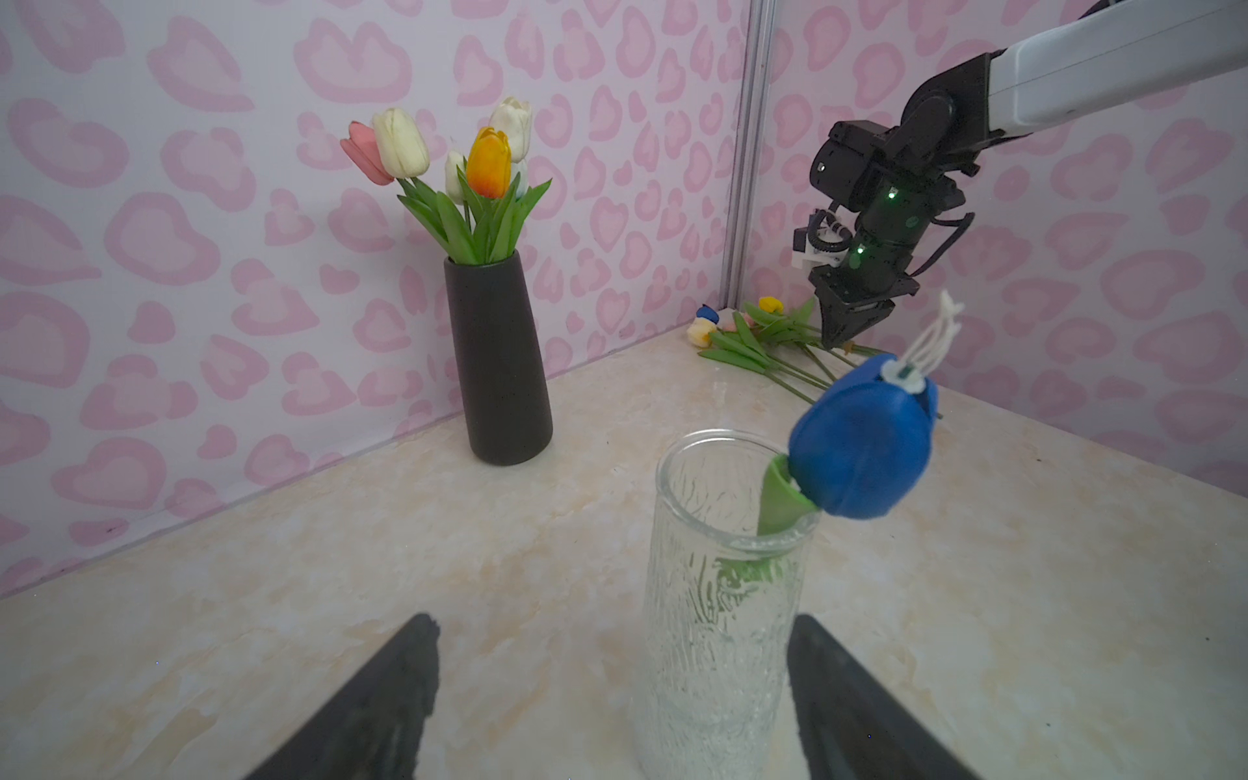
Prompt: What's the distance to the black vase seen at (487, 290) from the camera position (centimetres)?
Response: 40.4 centimetres

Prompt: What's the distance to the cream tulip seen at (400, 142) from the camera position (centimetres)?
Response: 32.2 centimetres

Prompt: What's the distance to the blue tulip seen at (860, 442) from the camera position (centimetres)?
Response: 10.9 centimetres

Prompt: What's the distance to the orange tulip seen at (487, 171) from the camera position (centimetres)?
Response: 31.6 centimetres

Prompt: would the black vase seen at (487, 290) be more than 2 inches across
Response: Yes

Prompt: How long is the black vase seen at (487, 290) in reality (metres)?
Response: 0.203 metres

